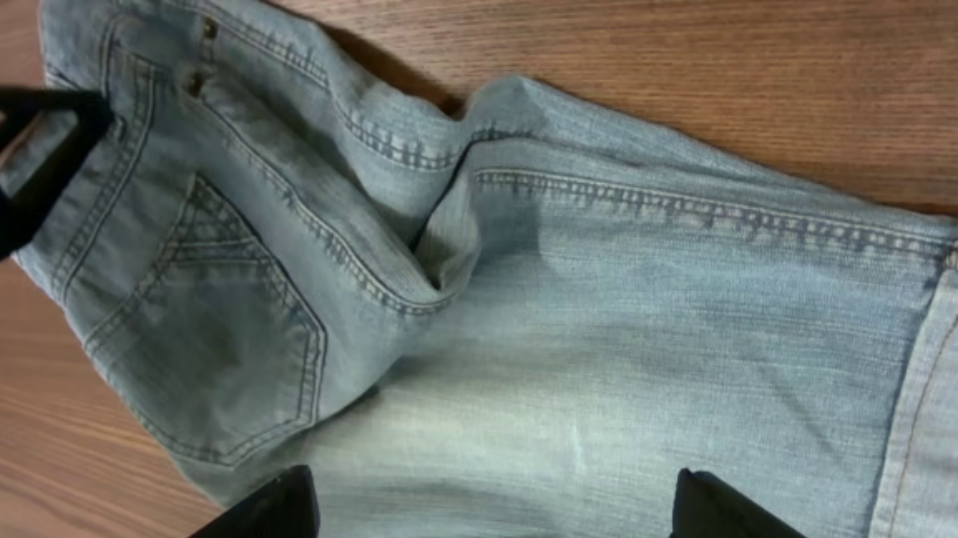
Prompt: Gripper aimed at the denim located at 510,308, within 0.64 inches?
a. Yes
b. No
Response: b.

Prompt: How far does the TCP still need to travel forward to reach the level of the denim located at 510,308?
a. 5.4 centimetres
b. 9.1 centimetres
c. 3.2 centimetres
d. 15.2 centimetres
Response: d.

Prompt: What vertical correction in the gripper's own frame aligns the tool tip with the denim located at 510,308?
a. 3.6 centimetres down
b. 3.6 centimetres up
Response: a.

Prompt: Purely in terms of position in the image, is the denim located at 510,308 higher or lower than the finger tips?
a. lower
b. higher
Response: b.

